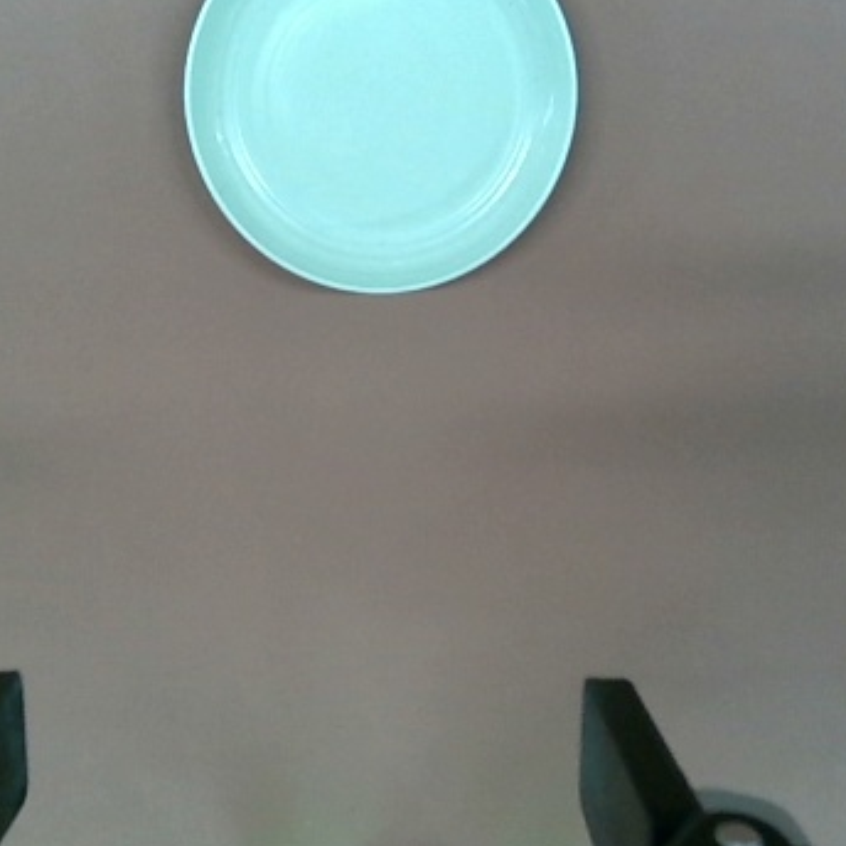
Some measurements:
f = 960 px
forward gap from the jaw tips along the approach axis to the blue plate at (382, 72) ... 352mm
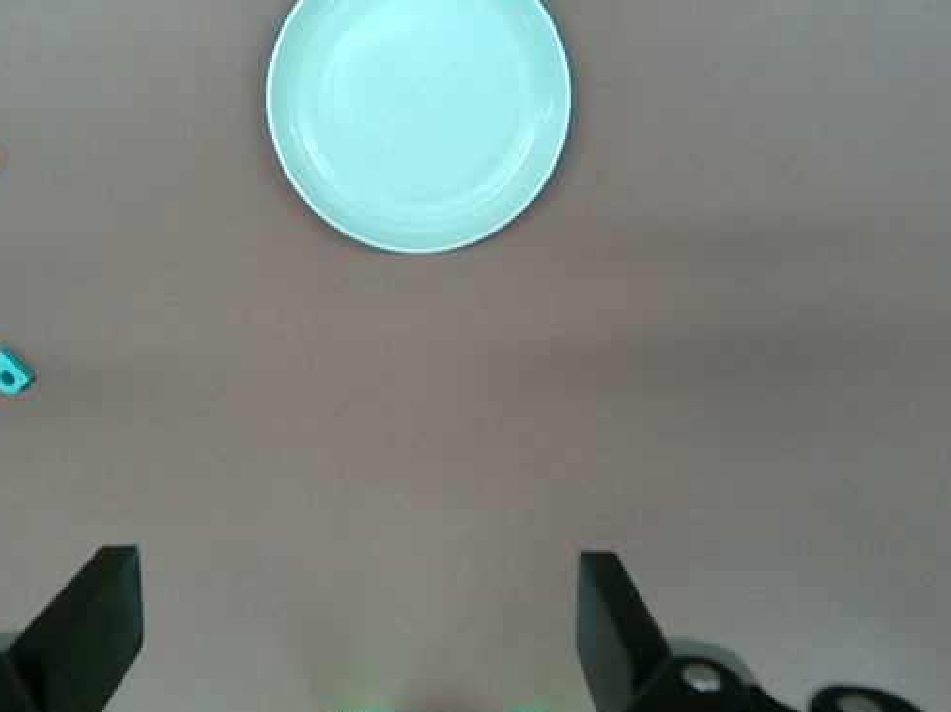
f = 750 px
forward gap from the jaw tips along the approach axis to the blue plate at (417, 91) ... 360mm
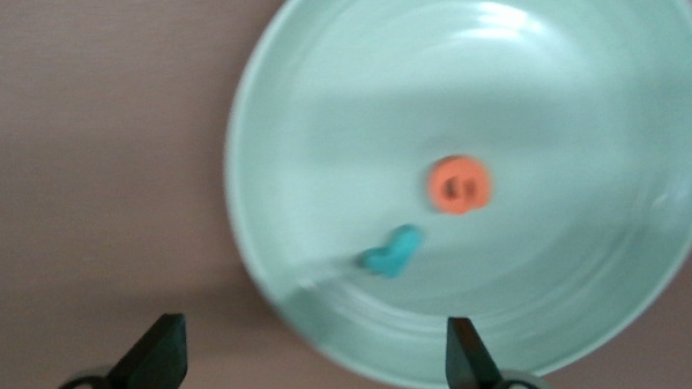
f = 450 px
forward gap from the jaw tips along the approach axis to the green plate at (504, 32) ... 33mm
